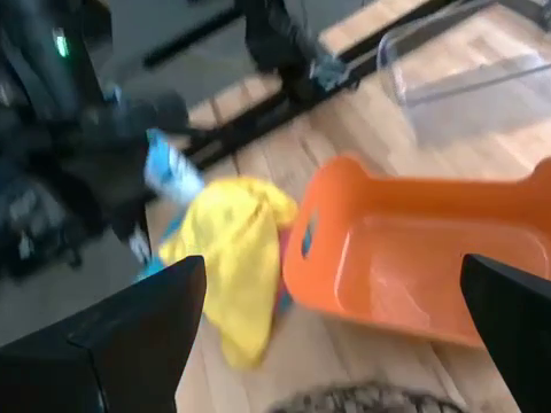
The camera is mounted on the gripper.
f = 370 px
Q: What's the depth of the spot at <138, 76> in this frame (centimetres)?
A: Roughly 101.1 centimetres from the viewpoint.
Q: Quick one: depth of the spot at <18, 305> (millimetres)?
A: The spot at <18, 305> sits about 2015 millimetres away.
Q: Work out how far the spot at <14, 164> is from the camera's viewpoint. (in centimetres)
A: Roughly 27.1 centimetres from the viewpoint.
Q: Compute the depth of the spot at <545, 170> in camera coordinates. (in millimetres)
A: Depth: 345 millimetres.
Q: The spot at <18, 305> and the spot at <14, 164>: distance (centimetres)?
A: 215.9 centimetres or so.
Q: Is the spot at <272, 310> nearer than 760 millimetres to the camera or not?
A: Yes.
